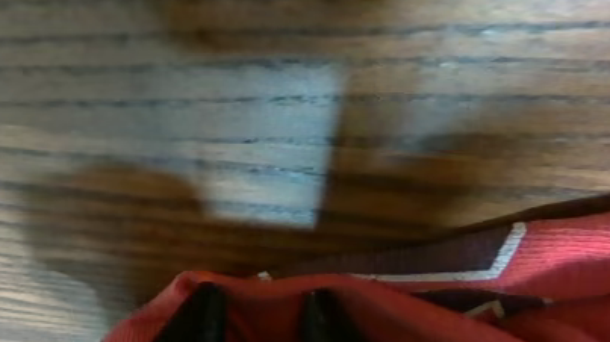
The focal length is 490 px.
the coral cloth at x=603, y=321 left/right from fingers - 5.8 centimetres to the right
